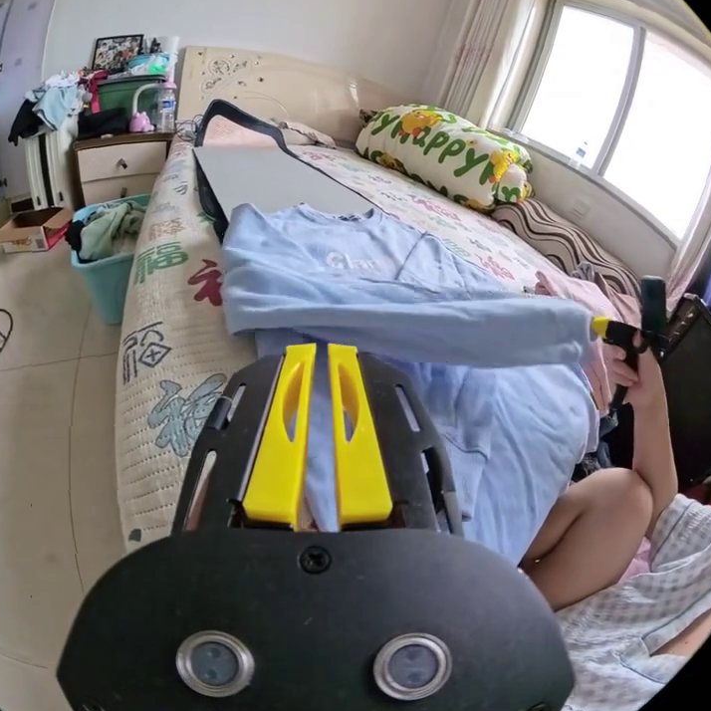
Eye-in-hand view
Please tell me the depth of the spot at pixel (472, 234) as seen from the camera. 94.4 cm.
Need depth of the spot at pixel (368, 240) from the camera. 55.1 cm.
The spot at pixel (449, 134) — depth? 129.5 cm.
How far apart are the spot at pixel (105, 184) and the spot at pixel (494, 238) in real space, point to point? 205.2 cm.
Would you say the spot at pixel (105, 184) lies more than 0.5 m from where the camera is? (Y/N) Y.
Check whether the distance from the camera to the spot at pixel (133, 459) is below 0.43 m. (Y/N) Y.
